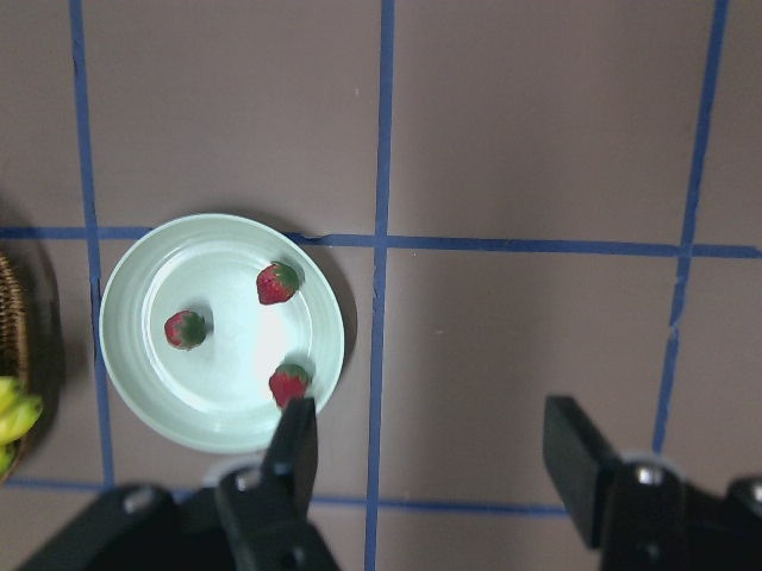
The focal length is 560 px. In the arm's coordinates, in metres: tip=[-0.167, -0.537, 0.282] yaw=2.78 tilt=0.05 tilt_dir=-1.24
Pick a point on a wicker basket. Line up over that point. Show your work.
Wicker basket: at (14, 342)
Spot straight below the gripper: (425, 271)
Error right in the image ~ -0.334 m
Error up in the image ~ -0.052 m
Image right, in the arm's axes = (cos(yaw), sin(yaw)) = (cos(2.78), sin(2.78)) = (-0.935, 0.354)
Image up, in the arm's axes = (-sin(yaw), cos(yaw)) = (-0.354, -0.935)
Move = error right * image right + error up * image up = -0.334 * (-0.935, 0.354) + (-0.052) * (-0.354, -0.935) = (0.331, -0.070) m
Target = tip + move = (-0.167, -0.537) + (0.331, -0.070) = (0.164, -0.607) m
Distance to move = sqrt(0.331**2 + (-0.070)**2) = 0.338 m
Lined up before the move (within 0.02 m)? 0.338 >= 0.02, so no
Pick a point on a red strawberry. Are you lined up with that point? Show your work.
Red strawberry: at (276, 280)
Spot straight below the gripper: (425, 271)
Error right in the image ~ -0.113 m
Error up in the image ~ -0.001 m
Image right, in the arm's axes = (cos(yaw), sin(yaw)) = (cos(2.78), sin(2.78)) = (-0.935, 0.354)
Image up, in the arm's axes = (-sin(yaw), cos(yaw)) = (-0.354, -0.935)
Move = error right * image right + error up * image up = -0.113 * (-0.935, 0.354) + (-0.001) * (-0.354, -0.935) = (0.106, -0.039) m
Target = tip + move = (-0.167, -0.537) + (0.106, -0.039) = (-0.061, -0.576) m
Distance to move = sqrt(0.106**2 + (-0.039)**2) = 0.113 m
Lined up (within 0.02 m)? 0.113 >= 0.02, so no
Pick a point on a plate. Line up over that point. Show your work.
Plate: at (205, 397)
Spot straight below the gripper: (425, 271)
Error right in the image ~ -0.186 m
Error up in the image ~ -0.107 m
Image right, in the arm's axes = (cos(yaw), sin(yaw)) = (cos(2.78), sin(2.78)) = (-0.935, 0.354)
Image up, in the arm's axes = (-sin(yaw), cos(yaw)) = (-0.354, -0.935)
Move = error right * image right + error up * image up = -0.186 * (-0.935, 0.354) + (-0.107) * (-0.354, -0.935) = (0.212, 0.034) m
Target = tip + move = (-0.167, -0.537) + (0.212, 0.034) = (0.045, -0.503) m
Distance to move = sqrt(0.212**2 + 0.034**2) = 0.215 m
Lined up before the move (within 0.02 m)? 0.215 >= 0.02, so no
